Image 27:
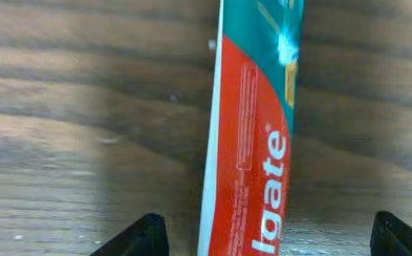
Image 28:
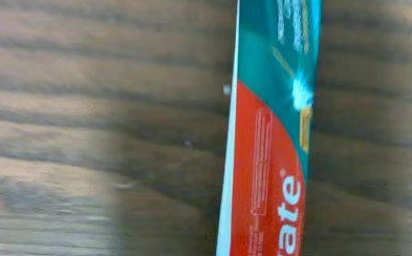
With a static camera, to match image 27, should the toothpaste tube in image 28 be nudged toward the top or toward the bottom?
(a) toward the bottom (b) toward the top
(b)
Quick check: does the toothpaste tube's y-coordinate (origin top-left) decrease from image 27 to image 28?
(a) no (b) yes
(a)
